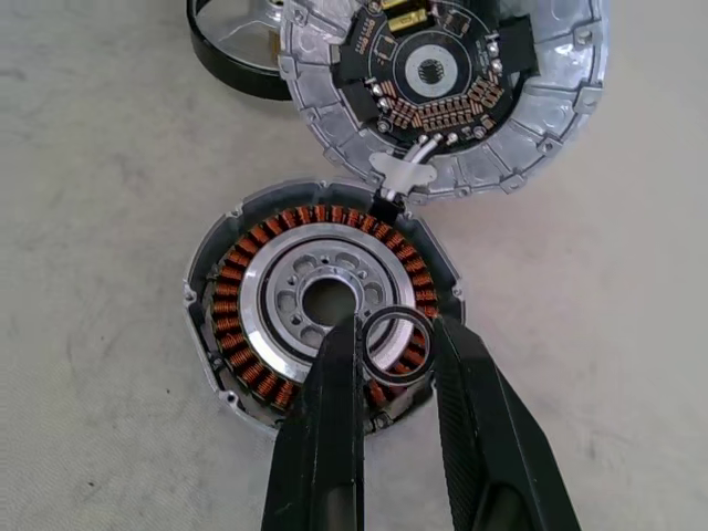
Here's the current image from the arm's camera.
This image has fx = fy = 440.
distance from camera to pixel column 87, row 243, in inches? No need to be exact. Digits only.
6
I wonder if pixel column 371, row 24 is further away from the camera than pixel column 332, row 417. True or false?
true
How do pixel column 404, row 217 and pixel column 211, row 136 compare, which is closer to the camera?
pixel column 404, row 217
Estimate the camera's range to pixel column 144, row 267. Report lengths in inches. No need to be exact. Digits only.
6
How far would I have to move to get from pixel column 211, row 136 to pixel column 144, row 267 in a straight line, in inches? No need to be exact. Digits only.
3
